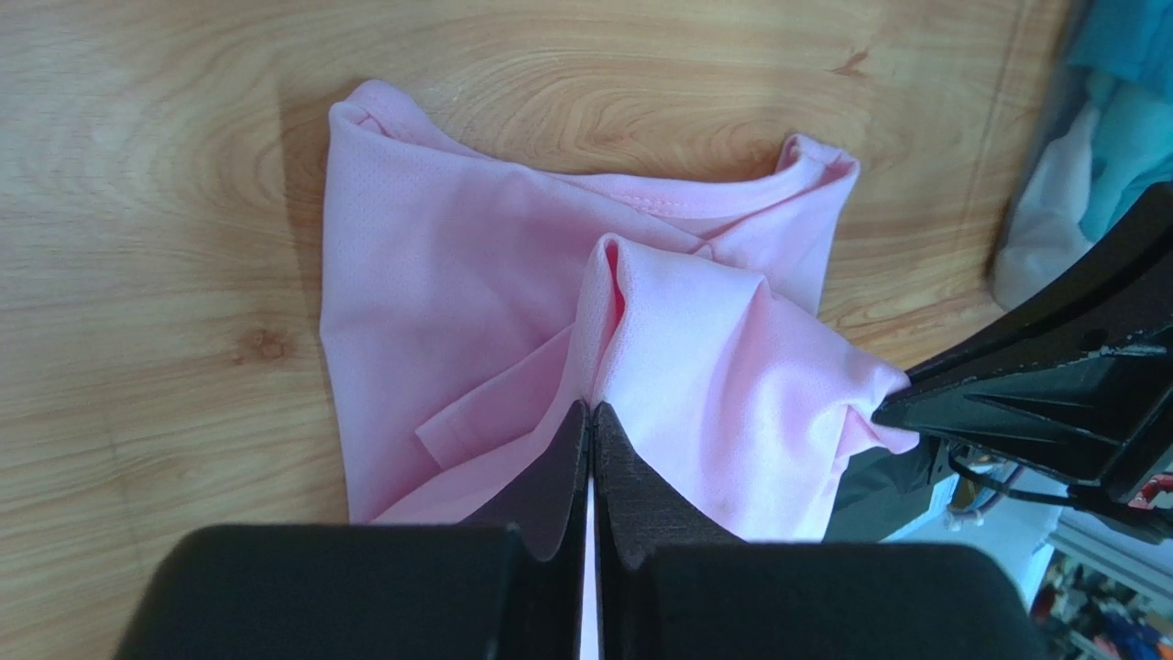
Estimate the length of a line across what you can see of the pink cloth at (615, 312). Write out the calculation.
Real size ≈ 18.0 cm
Edges: (323, 299), (817, 321)
Size in pixels = √((817 − 323)² + (321 − 299)²) = 494 px
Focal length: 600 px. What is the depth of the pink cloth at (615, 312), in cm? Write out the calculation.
Depth = focal length × real size ÷ size in pixels = 600 × 18.0 ÷ 494 = 21.9 cm
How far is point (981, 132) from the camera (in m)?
0.34
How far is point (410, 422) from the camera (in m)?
0.20
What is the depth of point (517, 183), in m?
0.18
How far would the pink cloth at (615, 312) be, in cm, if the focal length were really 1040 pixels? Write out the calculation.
Depth = focal length × real size ÷ size in pixels = 1040 × 18.0 ÷ 494 = 37.9 cm
